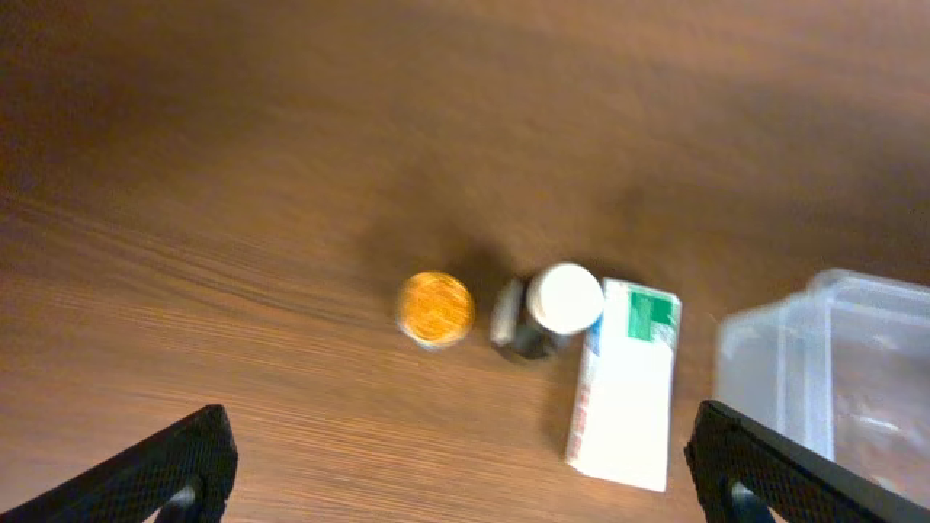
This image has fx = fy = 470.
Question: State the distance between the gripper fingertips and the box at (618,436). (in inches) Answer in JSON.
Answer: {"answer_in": 8.7}

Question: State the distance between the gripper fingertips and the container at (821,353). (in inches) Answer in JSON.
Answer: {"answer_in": 9.1}

